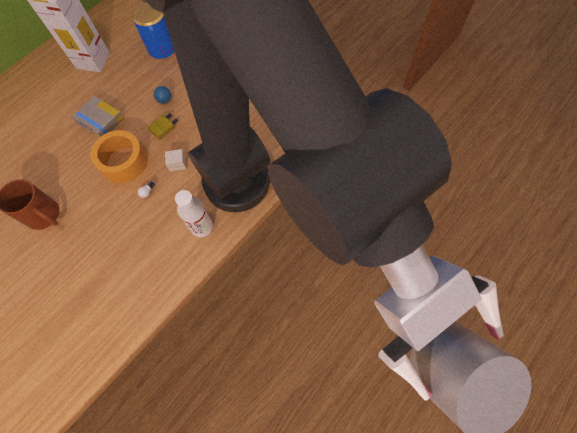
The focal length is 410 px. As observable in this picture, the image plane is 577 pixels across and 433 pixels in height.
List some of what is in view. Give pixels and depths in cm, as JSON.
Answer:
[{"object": "bulb", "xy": [146, 189], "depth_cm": 85.5}, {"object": "bottle", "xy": [193, 213], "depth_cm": 73.7}, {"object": "mug", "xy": [34, 211], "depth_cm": 78.3}]

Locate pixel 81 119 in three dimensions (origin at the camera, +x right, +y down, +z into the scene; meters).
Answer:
(-0.470, -0.221, 0.923)

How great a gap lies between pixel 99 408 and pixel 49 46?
1245mm

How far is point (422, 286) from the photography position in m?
0.378

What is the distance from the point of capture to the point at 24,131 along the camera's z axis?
3.107ft

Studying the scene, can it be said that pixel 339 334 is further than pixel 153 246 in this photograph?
Yes

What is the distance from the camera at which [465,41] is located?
2128 mm

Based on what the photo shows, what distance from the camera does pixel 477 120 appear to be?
1.941 meters

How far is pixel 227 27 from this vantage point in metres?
0.302

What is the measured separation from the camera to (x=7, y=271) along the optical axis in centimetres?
81.8

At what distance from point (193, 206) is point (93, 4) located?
0.750 meters

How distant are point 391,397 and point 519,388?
3.922 feet

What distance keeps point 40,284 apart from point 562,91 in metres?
2.313

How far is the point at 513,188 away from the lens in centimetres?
179.9

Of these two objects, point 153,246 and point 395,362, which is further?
point 153,246

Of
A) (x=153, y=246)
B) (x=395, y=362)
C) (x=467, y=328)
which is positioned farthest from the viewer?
(x=153, y=246)

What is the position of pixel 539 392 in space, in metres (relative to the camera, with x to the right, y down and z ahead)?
(0.918, 0.643, 1.485)

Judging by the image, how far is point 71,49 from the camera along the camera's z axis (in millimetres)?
948
